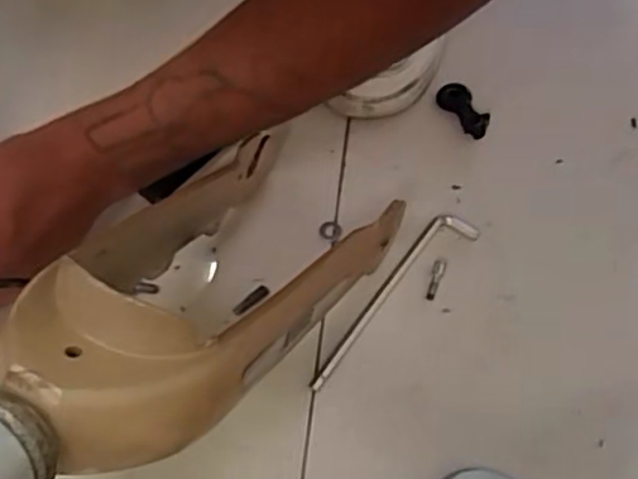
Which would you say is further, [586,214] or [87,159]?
[586,214]

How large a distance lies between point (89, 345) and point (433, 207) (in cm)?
24.2

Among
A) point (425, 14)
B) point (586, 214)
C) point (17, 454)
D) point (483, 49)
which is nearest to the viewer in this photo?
point (17, 454)

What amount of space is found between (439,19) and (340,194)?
13.1 centimetres

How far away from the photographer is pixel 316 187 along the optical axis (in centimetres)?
46.5

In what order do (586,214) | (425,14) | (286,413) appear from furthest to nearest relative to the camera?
(586,214), (286,413), (425,14)

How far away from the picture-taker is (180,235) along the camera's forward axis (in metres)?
0.399

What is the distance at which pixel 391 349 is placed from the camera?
41.3 cm

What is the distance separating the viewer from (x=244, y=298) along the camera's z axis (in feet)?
1.420

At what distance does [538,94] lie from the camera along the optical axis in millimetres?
490

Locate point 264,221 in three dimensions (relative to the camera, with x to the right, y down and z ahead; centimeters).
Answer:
(-3.3, -1.1, 45.5)

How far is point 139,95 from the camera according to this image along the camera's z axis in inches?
15.44

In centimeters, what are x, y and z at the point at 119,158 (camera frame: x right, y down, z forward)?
(-10.5, -4.3, 39.7)

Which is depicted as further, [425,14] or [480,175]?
[480,175]

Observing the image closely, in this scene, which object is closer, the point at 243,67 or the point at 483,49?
the point at 243,67

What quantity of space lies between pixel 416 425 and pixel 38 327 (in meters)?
0.202

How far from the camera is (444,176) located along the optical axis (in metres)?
0.463

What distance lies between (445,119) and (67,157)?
23.4cm

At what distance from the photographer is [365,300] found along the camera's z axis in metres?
0.425

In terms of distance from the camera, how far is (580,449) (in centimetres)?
38.7

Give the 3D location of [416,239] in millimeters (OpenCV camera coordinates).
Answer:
(59, 0, 442)

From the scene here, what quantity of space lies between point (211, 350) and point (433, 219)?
0.654ft
